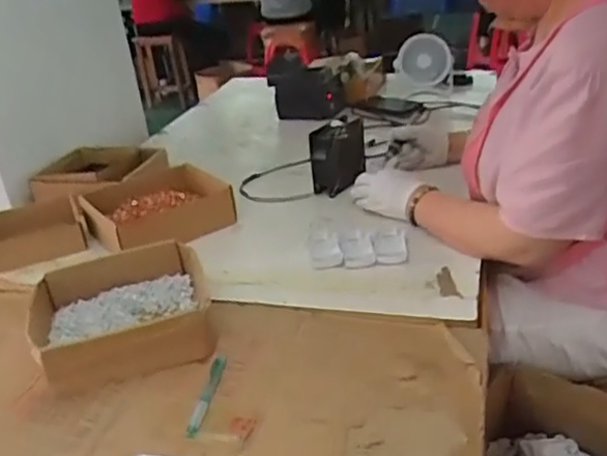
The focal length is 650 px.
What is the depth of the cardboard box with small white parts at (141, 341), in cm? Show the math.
Opposite edges: (27, 336), (208, 290)
True size across the view ≈ 24.5 cm
Size in pixels = sqrt((208 - 27)^2 + (336 - 290)^2) = 187 px
Depth = focal length * true size / size in pixels = 650 * 24.5 / 187 = 85.2 cm
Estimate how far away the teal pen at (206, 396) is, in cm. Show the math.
Opposite edges: (222, 355), (189, 437)
True size across the view ≈ 10.0 cm
Size in pixels = sqrt((222 - 189)^2 + (437 - 355)^2) = 88 px
Depth = focal length * true size / size in pixels = 650 * 10.0 / 88 = 73.9 cm
